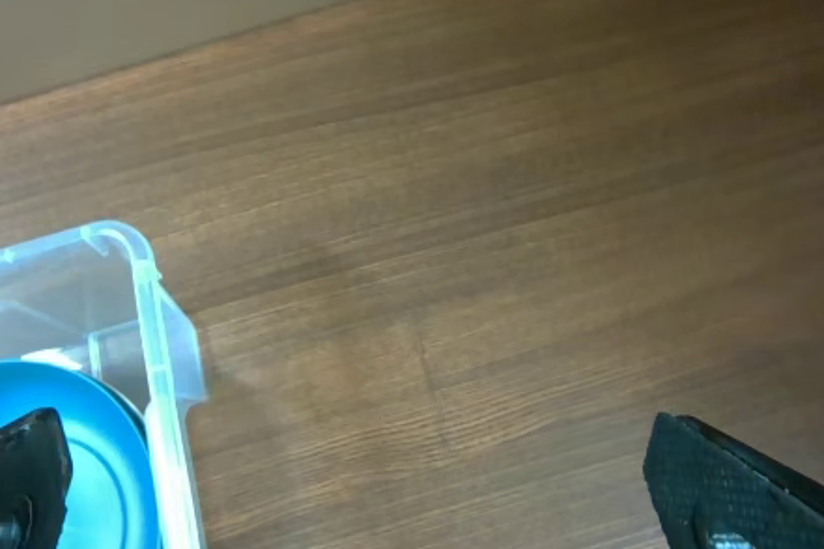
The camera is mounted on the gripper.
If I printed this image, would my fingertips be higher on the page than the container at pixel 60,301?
No.
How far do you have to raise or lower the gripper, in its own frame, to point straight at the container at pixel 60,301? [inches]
The gripper should go 5.1 inches down.
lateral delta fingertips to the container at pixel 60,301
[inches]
It comes to 7.6 inches left.
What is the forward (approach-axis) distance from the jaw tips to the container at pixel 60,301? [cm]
24.3 centimeters in the pointing direction.
